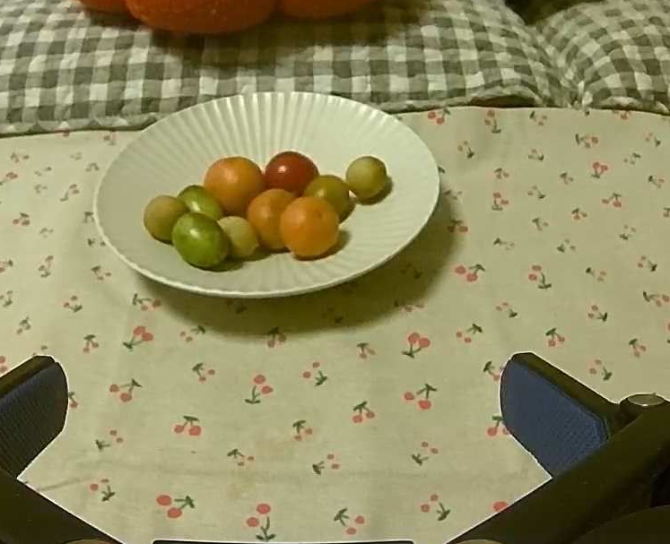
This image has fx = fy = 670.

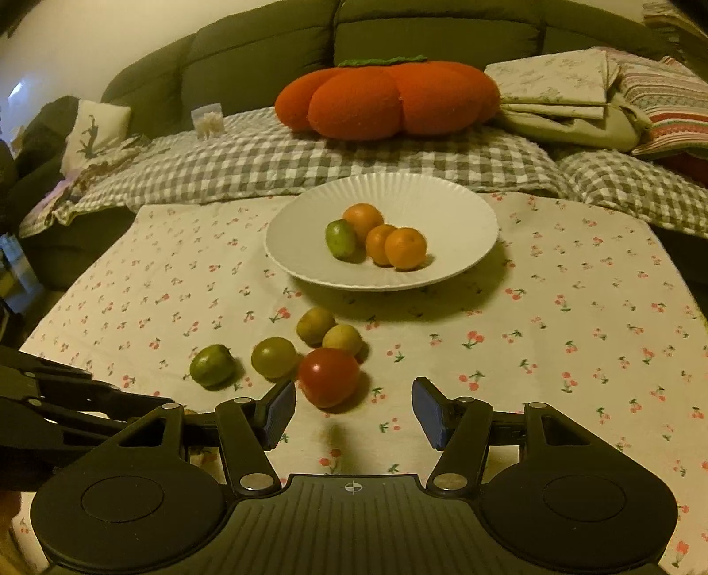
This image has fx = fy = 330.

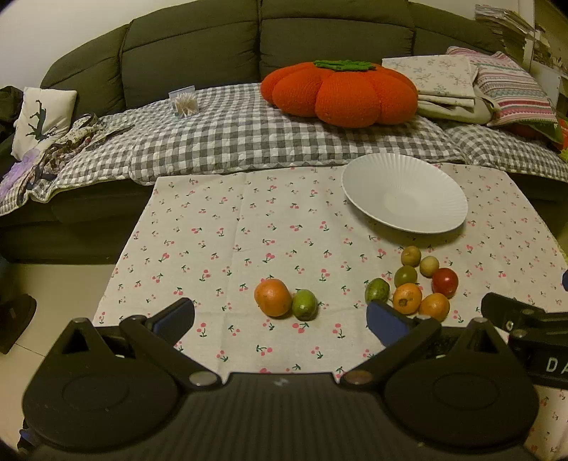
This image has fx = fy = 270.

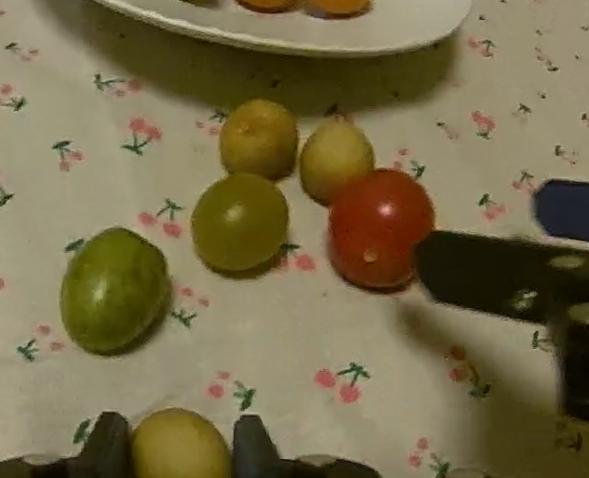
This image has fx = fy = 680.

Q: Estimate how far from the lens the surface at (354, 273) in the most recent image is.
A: 0.212 meters
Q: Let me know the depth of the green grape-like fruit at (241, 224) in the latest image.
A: 0.198 meters
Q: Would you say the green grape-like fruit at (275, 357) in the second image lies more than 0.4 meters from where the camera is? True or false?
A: False
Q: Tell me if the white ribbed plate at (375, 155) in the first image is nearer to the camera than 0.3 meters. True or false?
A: False
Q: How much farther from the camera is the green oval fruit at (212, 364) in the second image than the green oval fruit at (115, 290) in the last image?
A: 0.043 meters
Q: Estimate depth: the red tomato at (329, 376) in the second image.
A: 0.186 meters
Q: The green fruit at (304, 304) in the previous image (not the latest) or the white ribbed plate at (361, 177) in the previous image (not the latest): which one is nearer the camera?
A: The green fruit
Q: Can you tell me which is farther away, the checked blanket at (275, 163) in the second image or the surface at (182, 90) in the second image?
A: The surface at (182, 90) in the second image
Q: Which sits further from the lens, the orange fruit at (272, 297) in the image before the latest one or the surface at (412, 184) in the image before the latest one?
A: The surface at (412, 184) in the image before the latest one
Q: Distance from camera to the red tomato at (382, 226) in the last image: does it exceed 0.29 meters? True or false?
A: False
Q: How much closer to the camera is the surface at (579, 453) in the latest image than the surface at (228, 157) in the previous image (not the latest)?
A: 0.281 meters
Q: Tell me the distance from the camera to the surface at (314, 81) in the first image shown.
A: 0.518 meters
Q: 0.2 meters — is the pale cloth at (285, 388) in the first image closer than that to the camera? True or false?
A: False
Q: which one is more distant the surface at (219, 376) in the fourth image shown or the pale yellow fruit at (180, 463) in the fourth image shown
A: The surface at (219, 376) in the fourth image shown
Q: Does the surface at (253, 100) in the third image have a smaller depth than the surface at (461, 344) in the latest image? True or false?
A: False
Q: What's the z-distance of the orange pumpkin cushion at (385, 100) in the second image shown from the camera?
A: 0.357 meters
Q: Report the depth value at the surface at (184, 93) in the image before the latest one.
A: 0.579 meters
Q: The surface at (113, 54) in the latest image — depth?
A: 0.255 meters
